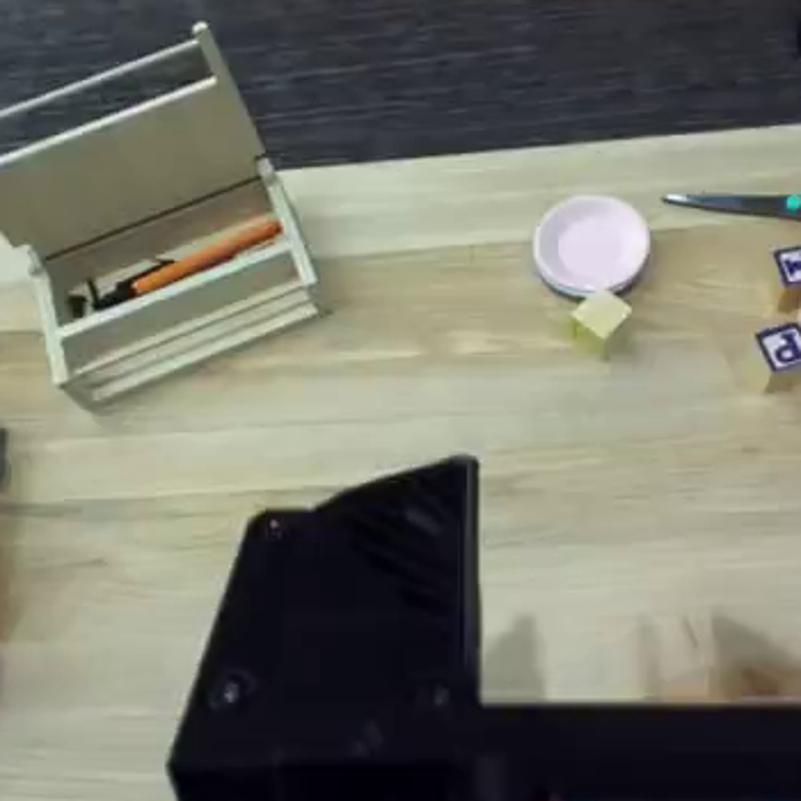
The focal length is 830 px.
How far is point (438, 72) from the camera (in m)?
1.97
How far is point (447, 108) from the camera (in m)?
1.91
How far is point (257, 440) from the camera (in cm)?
56.8
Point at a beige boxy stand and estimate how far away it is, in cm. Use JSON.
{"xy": [143, 184], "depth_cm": 58.6}
